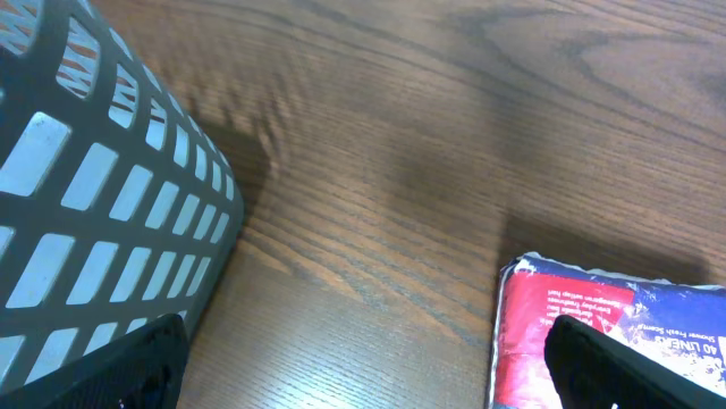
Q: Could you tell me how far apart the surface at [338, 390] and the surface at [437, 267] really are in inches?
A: 4.5 inches
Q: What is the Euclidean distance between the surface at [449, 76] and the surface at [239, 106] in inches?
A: 7.3 inches
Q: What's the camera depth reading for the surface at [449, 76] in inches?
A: 12.3 inches
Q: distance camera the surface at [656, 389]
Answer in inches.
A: 2.4 inches
